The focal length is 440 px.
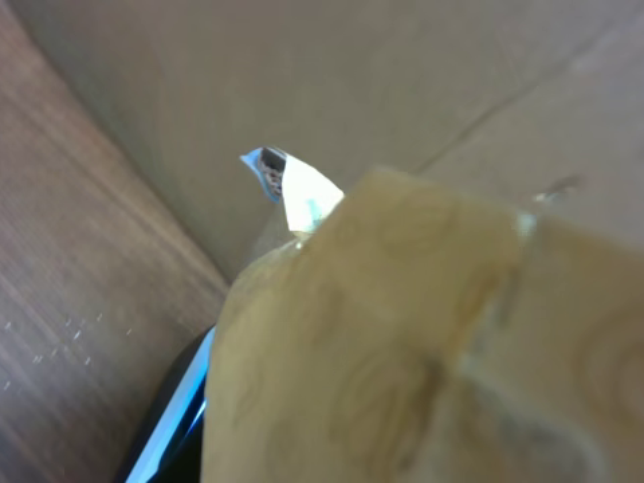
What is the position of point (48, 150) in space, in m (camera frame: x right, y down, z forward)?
(-0.192, -0.064, 0.301)

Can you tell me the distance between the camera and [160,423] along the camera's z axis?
0.198m

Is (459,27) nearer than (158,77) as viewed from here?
Yes

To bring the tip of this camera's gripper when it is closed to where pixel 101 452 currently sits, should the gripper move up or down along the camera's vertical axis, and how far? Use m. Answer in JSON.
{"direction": "down", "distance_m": 0.082}

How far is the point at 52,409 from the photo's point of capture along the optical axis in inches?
9.17

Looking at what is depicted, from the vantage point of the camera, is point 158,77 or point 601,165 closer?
point 601,165

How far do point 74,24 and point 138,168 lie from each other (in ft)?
0.385

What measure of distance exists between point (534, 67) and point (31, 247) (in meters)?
0.291

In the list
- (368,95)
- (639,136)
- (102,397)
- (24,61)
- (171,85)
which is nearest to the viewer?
(639,136)

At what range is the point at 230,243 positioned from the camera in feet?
1.095

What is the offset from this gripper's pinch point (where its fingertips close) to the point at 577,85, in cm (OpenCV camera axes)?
(10.4, -9.7, 7.9)

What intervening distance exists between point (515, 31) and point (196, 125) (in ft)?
0.682

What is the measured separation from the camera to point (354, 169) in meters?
0.248

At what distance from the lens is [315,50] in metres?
0.229

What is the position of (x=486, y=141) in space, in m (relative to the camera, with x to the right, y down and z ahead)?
(0.077, -0.047, 0.203)

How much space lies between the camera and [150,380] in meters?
0.270

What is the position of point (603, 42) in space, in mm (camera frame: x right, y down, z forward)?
(107, -76, 164)

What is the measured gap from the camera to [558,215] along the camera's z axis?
7.84 inches

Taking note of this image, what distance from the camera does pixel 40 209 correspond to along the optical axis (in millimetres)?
279

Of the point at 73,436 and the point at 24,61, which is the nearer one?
the point at 73,436

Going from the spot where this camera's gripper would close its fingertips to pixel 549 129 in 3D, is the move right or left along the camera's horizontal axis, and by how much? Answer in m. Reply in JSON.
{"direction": "right", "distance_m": 0.099}

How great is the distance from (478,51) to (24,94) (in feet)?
1.015

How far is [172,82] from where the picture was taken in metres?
0.296

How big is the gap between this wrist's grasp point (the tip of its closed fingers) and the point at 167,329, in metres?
0.224

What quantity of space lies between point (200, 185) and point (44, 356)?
15.0 cm

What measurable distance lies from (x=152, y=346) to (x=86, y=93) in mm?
212

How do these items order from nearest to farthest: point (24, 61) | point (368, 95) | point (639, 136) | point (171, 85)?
point (639, 136) < point (368, 95) < point (171, 85) < point (24, 61)
